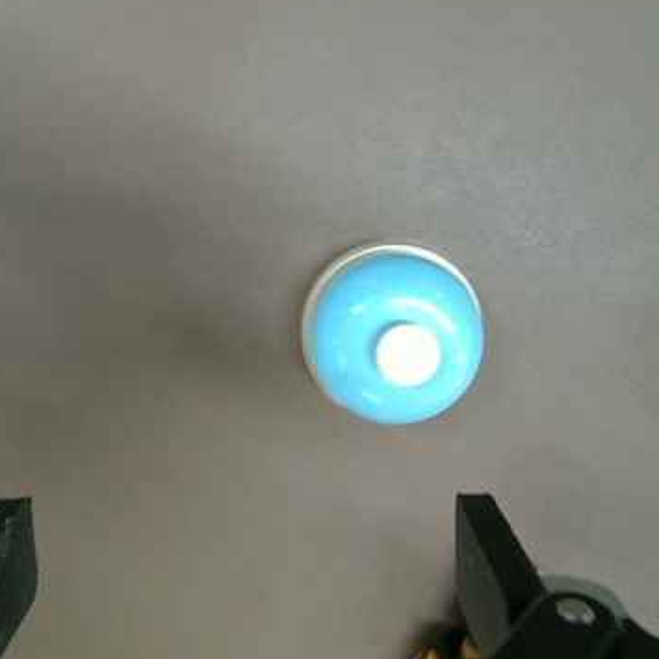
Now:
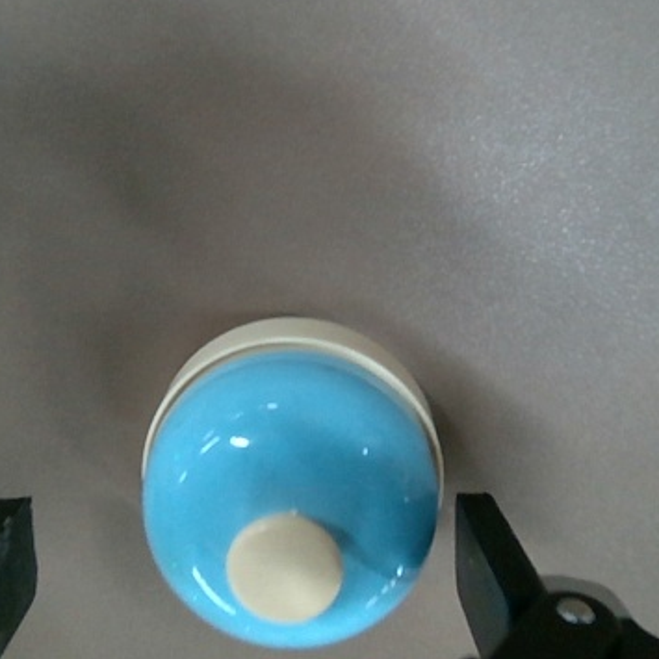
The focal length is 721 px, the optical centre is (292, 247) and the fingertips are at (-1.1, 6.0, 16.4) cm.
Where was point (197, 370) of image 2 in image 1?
[328, 277]
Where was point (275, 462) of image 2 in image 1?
[391, 305]
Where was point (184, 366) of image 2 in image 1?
[314, 285]
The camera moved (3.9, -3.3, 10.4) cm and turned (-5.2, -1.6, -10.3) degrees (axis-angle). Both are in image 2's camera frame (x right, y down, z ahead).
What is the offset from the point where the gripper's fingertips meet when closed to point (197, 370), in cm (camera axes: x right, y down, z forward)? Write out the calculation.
Match in image 1: (328, 277)
Lens distortion: small
Corrected for the turn = (328, 277) rotated by (5.2, 1.6, 10.3) degrees = (348, 220)
Parallax in x = 348 - 197 = 151 px
Pixels from centre = 348 - 292 = 56 px
Depth = (focal length * move right - pixels from centre * move ahead) / parallax = (721 * 3.9 - 56 * 10.4) / 151 = (2811.9 - 582.4) / 151 = 2229.5 / 151 = 14.8 cm
Right of the camera = (x - centre x) * depth / focal length = (197 - 292) * 14.8 / 721 = -2.0 cm
Down from the camera = (y - centre y) * depth / focal length = (370 - 247) * 14.8 / 721 = 2.5 cm
From the fingertips = (right, down, depth) - fingertips = (-2.0, 2.5, 14.8) - (-1.1, 6.0, 16.4) = (-0.9, -3.5, -1.6) cm
Between the fingers? no
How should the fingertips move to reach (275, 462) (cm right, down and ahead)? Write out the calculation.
Match in image 1: (391, 305)
Lens distortion: small
Corrected for the turn = (391, 305) rotated by (5.2, 1.6, 10.3) degrees = (405, 258)
Parallax in y = 258 - 462 = -204 px
Pixels from centre = 258 - 247 = 11 px
Depth = (focal length * move down - pixels from centre * move ahead) / parallax = (721 * (-3.3) - 11 * 10.4) / (-204) = (-2379.3 - 114.4) / (-204) = -2493.7 / (-204) = 12.2 cm
Right of the camera = (x - centre x) * depth / focal length = (275 - 292) * 12.2 / 721 = -0.3 cm
Down from the camera = (y - centre y) * depth / focal length = (462 - 247) * 12.2 / 721 = 3.6 cm
From the fingertips = (right, down, depth) - fingertips = (-0.3, 3.6, 12.2) - (-1.1, 6.0, 16.4) = (0.8, -2.4, -4.2) cm
Between the fingers? no
